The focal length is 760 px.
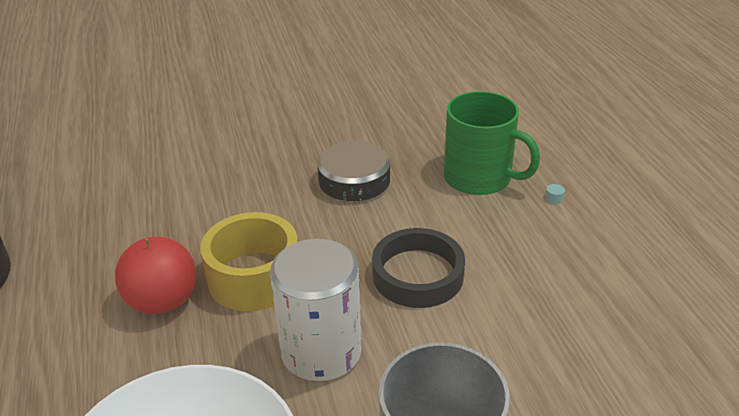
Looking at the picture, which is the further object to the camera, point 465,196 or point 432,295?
point 465,196

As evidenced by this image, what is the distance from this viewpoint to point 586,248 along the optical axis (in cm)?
81.2

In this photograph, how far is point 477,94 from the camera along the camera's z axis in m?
0.893

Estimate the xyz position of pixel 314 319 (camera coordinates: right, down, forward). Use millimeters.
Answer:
(-45, 92, 624)

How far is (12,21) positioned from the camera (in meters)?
1.288

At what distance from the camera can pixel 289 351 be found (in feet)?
2.170

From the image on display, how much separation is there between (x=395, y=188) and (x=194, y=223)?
23.5 cm

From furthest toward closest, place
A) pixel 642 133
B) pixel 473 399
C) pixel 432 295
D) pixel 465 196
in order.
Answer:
1. pixel 642 133
2. pixel 465 196
3. pixel 432 295
4. pixel 473 399

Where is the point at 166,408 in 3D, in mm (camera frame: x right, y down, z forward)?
(-168, 165, 628)

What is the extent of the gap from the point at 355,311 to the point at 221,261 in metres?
0.202

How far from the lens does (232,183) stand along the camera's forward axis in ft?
2.997

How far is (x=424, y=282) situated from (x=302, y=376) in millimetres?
170

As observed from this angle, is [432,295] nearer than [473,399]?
No

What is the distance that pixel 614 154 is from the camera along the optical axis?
947 mm

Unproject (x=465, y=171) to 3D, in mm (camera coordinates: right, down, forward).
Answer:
(110, -42, 872)

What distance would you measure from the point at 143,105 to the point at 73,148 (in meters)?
0.124

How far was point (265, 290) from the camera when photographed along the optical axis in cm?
73.6

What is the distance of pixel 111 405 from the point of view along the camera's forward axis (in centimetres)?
60.7

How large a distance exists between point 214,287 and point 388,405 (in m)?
0.249

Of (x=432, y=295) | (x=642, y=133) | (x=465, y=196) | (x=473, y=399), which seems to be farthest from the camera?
(x=642, y=133)

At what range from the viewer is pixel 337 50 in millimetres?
1181

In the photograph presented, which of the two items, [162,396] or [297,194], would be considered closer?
[162,396]

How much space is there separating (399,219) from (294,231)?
141mm
